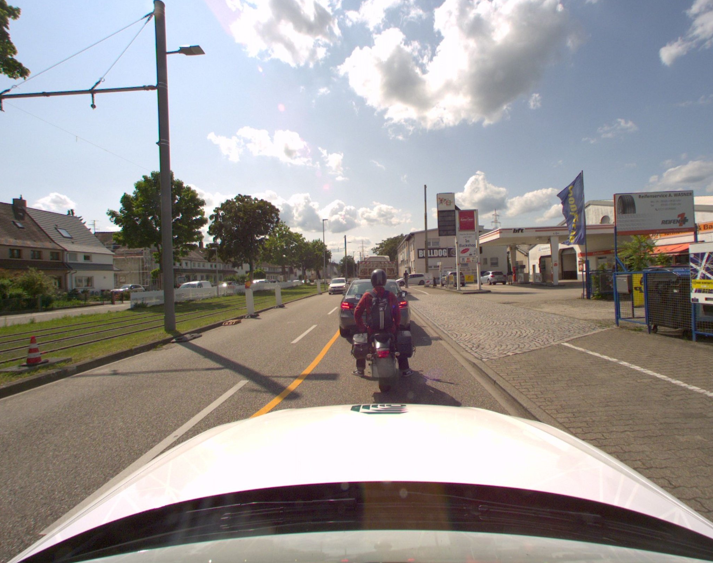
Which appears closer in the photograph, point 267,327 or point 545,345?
point 545,345

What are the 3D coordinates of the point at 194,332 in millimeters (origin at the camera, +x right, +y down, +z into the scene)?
(-4971, 1531, 10831)

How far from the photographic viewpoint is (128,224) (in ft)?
76.3

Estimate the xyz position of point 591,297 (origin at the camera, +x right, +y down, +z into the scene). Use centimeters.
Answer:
(1126, 72, 1562)

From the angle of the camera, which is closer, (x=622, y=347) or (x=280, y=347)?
(x=622, y=347)

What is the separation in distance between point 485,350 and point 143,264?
5478 cm

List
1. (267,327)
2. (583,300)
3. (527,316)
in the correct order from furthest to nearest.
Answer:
(583,300) > (267,327) > (527,316)

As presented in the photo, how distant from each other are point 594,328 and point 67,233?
52157mm

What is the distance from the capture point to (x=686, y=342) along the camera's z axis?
5.89 meters

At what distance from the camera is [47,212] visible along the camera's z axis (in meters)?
41.3

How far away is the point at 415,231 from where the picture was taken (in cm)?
4884

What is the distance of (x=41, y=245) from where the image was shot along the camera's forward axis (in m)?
36.2

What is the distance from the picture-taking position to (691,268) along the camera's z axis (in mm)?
5585

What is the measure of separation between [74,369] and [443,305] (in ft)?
42.9

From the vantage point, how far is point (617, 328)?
24.5ft

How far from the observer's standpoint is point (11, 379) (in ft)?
19.4

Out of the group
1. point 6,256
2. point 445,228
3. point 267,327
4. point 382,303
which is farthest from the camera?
point 6,256

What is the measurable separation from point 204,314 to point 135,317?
3.22 meters

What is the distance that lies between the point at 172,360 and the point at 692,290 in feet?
32.2

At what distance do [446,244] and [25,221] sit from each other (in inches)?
1936

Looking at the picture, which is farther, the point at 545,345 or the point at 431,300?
the point at 431,300

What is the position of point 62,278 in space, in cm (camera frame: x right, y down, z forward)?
(-3106, -37, 3778)

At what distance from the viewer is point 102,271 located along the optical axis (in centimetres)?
4312
